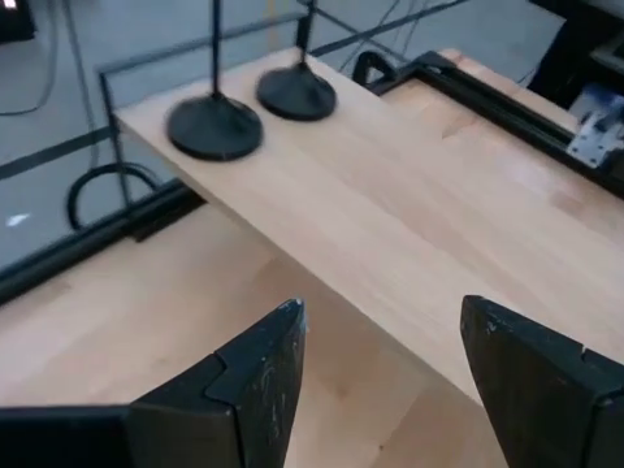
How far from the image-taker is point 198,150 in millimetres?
286

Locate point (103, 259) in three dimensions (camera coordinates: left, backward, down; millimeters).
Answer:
(190, -398, 23)

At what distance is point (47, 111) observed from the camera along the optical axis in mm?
1777

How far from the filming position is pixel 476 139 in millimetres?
632

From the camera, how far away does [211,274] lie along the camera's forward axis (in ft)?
1.325

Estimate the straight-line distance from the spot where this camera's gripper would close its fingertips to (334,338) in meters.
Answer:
0.283

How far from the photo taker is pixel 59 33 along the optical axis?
7.058 ft

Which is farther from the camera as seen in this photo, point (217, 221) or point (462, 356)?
point (217, 221)

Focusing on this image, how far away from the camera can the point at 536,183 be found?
58.7 centimetres

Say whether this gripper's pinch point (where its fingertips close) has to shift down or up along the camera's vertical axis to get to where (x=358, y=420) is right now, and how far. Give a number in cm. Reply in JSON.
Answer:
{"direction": "down", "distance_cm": 13.1}

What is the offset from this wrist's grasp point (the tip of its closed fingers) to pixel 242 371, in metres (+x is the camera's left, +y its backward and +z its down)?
(0.029, 0.040, 0.002)

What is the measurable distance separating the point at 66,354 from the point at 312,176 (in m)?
0.236

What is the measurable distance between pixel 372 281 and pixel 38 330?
0.275 m

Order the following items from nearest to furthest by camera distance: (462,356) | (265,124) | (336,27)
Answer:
(462,356), (265,124), (336,27)

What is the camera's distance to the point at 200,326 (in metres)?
0.369

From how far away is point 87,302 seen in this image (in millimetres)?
368

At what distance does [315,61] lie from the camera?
40.2 cm

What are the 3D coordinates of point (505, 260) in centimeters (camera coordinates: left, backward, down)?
(-13.2, -27.7, 1.8)

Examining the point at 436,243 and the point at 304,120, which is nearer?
the point at 436,243

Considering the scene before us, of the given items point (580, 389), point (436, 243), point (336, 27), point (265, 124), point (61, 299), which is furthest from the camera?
point (336, 27)

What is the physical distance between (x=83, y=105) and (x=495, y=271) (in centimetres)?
198.0

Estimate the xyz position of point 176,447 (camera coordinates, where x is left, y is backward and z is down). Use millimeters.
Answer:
(14, -44, 22)

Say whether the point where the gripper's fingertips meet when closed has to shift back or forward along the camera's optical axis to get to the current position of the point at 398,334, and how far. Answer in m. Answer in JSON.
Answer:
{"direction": "forward", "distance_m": 0.120}

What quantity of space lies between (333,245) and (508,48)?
11.239 ft

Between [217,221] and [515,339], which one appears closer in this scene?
[515,339]

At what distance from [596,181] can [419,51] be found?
2.435 m

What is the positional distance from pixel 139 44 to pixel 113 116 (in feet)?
7.372
